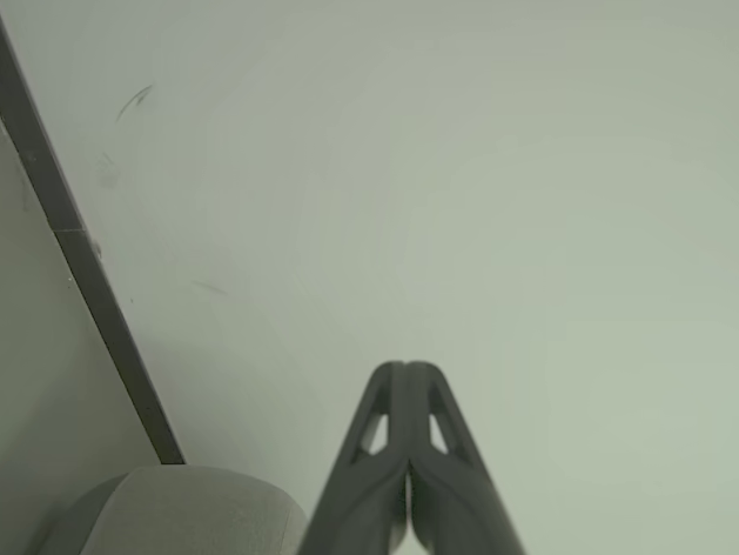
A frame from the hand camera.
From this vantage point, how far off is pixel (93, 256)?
85.2 cm.

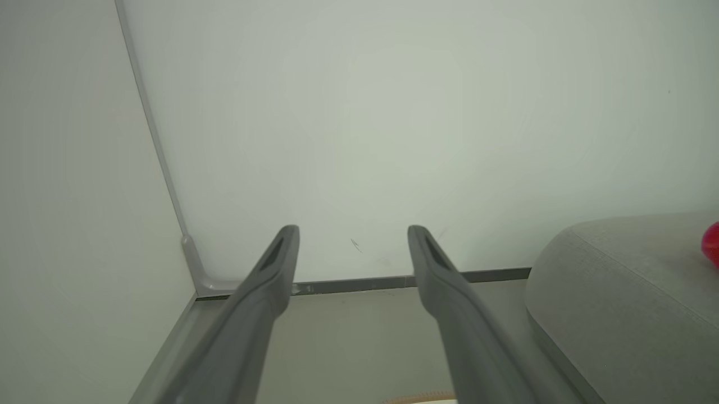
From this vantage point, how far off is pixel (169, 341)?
69.1 cm.

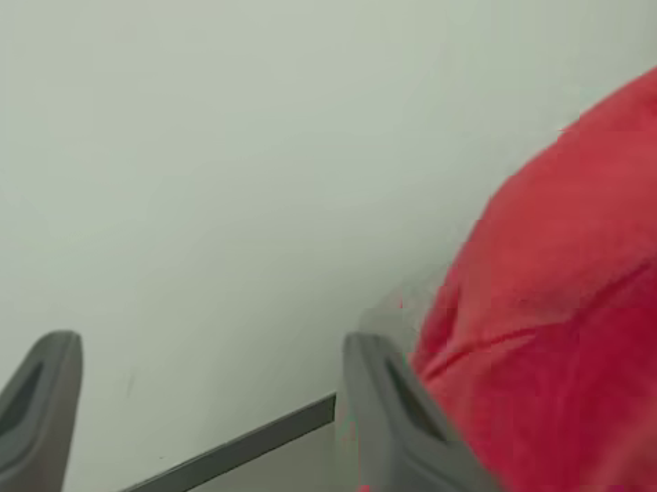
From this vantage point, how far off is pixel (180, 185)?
78.2 cm.

